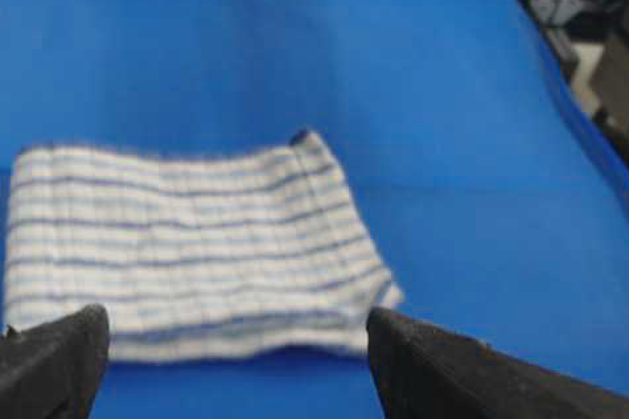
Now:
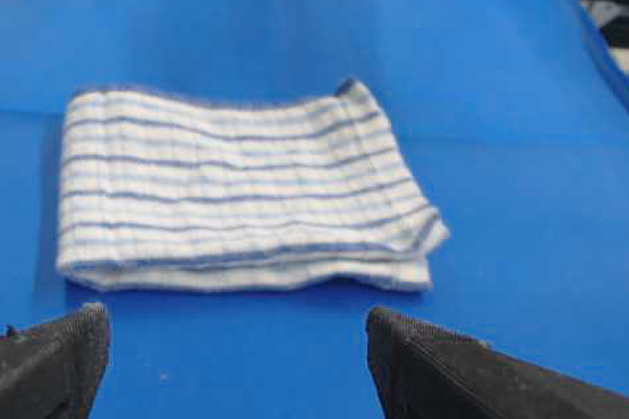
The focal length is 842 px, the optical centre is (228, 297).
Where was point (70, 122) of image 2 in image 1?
[16, 182]
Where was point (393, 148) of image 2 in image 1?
[348, 203]
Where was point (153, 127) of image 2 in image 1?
[102, 186]
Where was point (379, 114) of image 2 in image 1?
[334, 166]
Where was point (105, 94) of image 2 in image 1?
[51, 152]
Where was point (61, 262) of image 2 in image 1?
hidden
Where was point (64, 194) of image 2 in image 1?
[9, 262]
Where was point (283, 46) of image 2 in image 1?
[238, 88]
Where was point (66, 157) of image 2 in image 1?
[12, 221]
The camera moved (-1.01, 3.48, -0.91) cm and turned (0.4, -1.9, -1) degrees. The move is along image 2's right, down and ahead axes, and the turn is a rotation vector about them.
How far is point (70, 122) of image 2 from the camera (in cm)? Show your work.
Match in image 1: (16, 182)
Lens distortion: small
Without the rotation = (16, 182) rotated by (-0.4, 1.9, 1) degrees = (48, 185)
Disparity in y = 185 − 122 = 63 px
Pixels from centre = 185 − 297 = -112 px
Depth = (focal length × move down − pixels from centre × move ahead) / disparity = (842 × 3.48 − (-112) × (-0.91)) / 63 = (2930.16 − 101.92) / 63 = 2828.24 / 63 = 44.9 cm
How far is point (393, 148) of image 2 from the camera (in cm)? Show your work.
Match in image 1: (348, 203)
Lens distortion: small
Without the rotation = (348, 203) rotated by (-0.4, 1.9, 1) degrees = (378, 211)
Disparity in y = 211 − 148 = 63 px
Pixels from centre = 211 − 297 = -86 px
Depth = (focal length × move down − pixels from centre × move ahead) / disparity = (842 × 3.48 − (-86) × (-0.91)) / 63 = (2930.16 − 78.26) / 63 = 2851.9 / 63 = 45.3 cm
